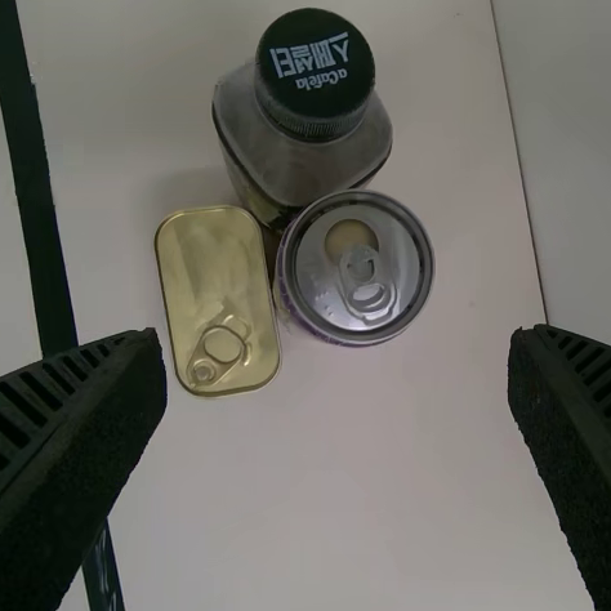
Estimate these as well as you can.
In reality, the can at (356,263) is 5.7 cm wide.
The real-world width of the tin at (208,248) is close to 5.3 cm.
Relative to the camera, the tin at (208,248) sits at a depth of 26.7 cm.
